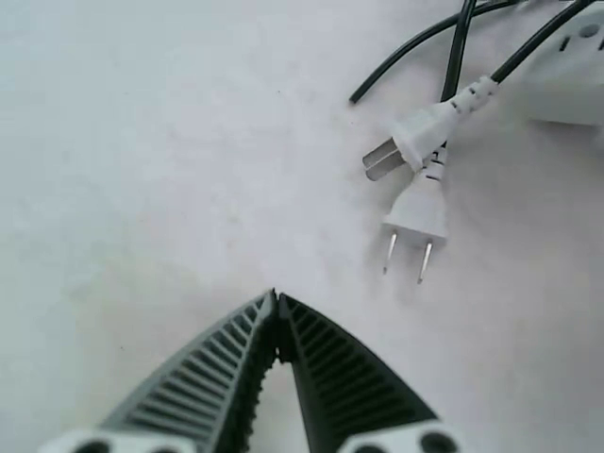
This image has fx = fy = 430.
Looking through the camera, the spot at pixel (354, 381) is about 9.4 cm away.
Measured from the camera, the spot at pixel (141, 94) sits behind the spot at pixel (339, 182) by 4.3 cm.
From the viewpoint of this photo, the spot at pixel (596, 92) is 13.8 cm away.
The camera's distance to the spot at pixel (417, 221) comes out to 15.1 cm.
